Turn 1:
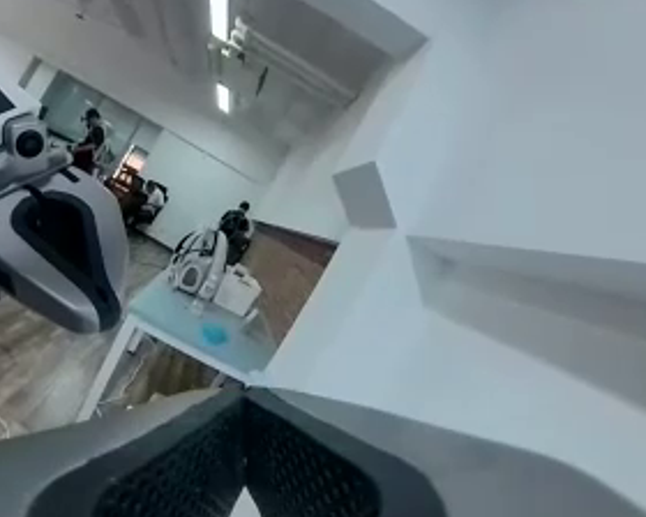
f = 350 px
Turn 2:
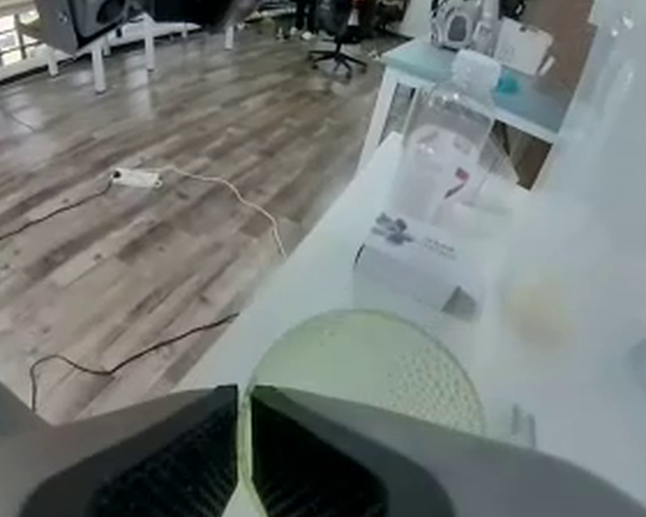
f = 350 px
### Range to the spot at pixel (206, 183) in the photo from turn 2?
1.56 meters

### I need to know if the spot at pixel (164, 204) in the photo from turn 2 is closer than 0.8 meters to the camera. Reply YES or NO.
NO

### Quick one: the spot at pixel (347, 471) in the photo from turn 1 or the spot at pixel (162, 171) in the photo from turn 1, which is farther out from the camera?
the spot at pixel (162, 171) in the photo from turn 1

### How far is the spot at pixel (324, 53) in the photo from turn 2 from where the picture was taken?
3.36 meters

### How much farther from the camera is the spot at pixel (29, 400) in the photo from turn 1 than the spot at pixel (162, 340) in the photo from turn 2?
0.23 meters

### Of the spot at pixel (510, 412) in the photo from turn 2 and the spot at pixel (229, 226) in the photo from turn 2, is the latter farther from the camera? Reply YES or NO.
YES

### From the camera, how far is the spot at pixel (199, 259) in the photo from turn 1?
1.84 meters

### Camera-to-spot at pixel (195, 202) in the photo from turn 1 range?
4.66 meters

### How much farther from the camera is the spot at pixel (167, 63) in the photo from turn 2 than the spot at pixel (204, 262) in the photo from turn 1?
0.75 meters

